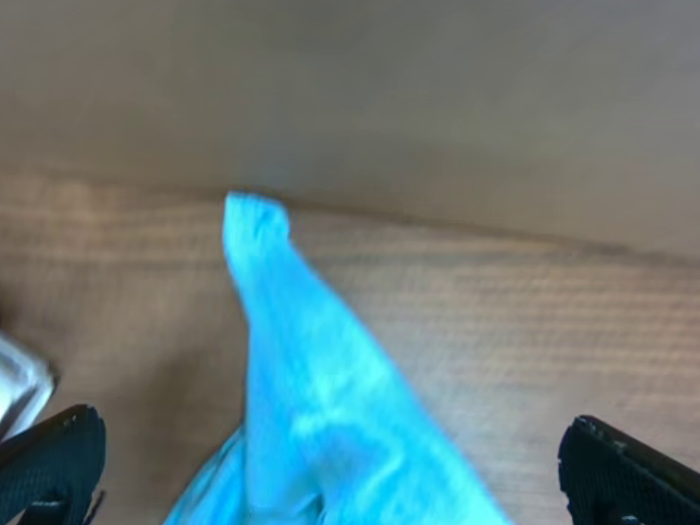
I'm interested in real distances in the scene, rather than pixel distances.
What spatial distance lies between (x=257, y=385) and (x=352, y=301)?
6.2 cm

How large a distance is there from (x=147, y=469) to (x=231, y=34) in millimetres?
184

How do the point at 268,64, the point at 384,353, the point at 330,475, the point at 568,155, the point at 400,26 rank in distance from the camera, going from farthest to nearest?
1. the point at 384,353
2. the point at 330,475
3. the point at 568,155
4. the point at 268,64
5. the point at 400,26

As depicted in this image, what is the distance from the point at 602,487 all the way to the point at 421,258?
0.180 m

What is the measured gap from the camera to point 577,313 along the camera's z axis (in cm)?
25.6

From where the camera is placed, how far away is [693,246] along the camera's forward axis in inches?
9.81

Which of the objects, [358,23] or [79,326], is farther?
[79,326]

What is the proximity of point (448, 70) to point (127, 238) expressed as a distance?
0.604 feet

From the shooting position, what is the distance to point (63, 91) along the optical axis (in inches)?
6.66

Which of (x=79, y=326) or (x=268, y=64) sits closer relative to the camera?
(x=268, y=64)

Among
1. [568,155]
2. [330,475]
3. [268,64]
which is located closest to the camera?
[268,64]

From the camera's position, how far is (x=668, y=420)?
0.242 metres

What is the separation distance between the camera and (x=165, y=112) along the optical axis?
17.7 centimetres

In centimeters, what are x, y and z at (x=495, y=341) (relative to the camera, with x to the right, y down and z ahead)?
(7.4, 4.0, 24.7)

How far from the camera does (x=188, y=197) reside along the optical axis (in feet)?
0.831

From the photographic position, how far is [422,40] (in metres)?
0.128

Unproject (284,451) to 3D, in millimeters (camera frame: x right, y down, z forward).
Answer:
(-30, 86, 218)

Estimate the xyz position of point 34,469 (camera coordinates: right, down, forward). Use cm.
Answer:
(-4.9, 3.2, 7.3)

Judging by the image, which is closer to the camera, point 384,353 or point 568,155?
point 568,155

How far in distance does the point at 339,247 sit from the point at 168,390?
10.9 centimetres

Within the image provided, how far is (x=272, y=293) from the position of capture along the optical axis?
0.242 metres

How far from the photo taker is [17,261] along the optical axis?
23.7 centimetres

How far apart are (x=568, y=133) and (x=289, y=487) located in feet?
0.594
